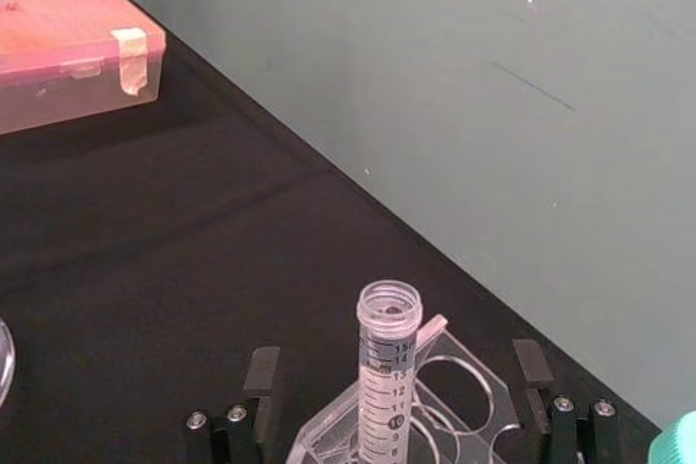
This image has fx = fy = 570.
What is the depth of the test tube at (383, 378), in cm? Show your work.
True size ≈ 1.7 cm
Endpoints: (358, 378), (414, 378)
Size in pixels = 414 - 358 = 56 px
Distance = focal length · true size / size in pixels = 570 · 1.7 / 56 = 17.3 cm
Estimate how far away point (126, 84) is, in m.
0.377
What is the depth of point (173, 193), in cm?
34.1
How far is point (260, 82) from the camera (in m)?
1.023
